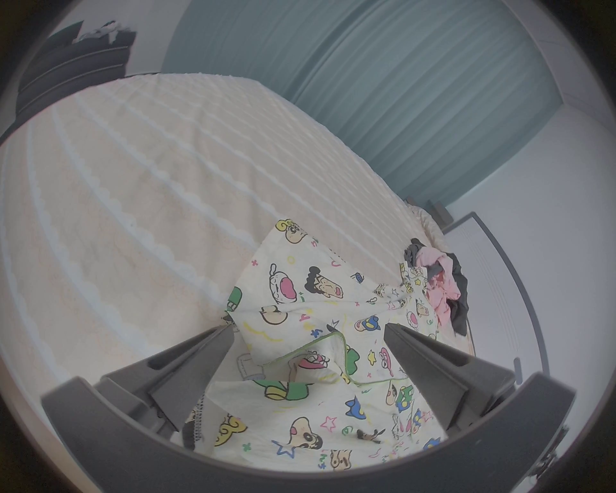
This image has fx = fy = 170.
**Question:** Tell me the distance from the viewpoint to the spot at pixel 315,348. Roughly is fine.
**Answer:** 0.15 meters

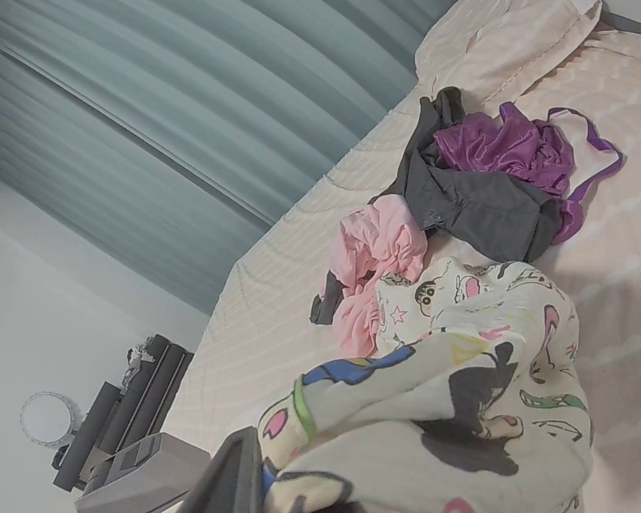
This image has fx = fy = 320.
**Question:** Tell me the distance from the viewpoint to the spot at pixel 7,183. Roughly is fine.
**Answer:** 2.26 meters

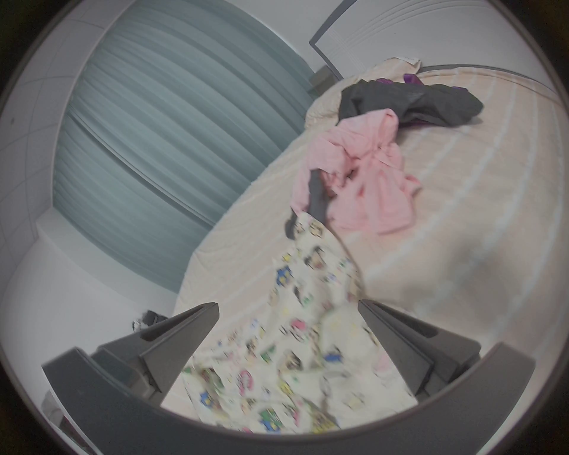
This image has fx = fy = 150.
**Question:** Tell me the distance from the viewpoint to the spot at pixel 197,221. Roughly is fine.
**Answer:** 1.50 meters

